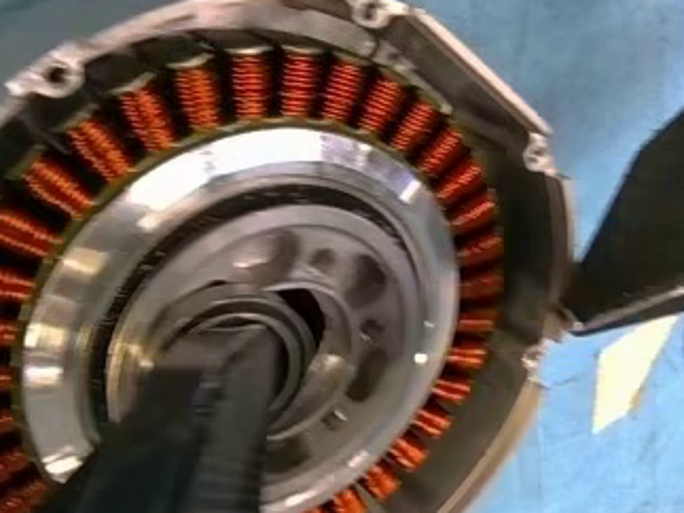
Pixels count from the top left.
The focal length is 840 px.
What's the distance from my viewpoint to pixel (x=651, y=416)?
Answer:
21.0cm
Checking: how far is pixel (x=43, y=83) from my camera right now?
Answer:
8.2cm
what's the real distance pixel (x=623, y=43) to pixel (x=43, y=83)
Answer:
11.5cm
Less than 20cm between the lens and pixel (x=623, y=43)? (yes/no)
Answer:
yes
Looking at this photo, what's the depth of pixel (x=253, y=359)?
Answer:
9.3cm
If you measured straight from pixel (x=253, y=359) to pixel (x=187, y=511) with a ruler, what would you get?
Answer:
2.8cm
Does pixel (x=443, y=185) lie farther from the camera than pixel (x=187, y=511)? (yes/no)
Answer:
yes
